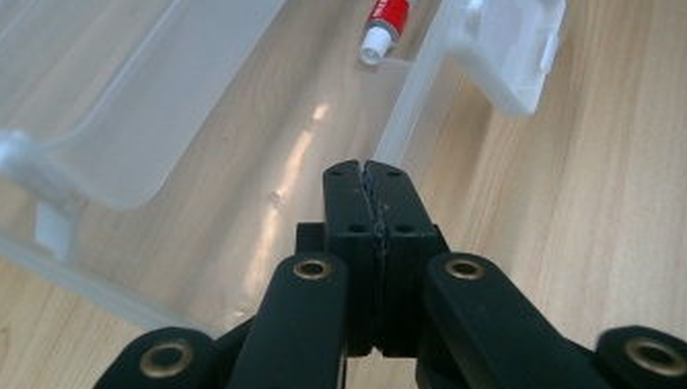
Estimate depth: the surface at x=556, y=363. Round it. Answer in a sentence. The photo places the surface at x=556, y=363 at a depth of 6 cm.
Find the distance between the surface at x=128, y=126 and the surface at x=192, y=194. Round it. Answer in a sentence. A string stretched from the surface at x=128, y=126 to the surface at x=192, y=194 would measure 7 cm.
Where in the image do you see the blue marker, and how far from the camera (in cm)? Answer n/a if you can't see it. n/a
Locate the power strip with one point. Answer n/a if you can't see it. n/a
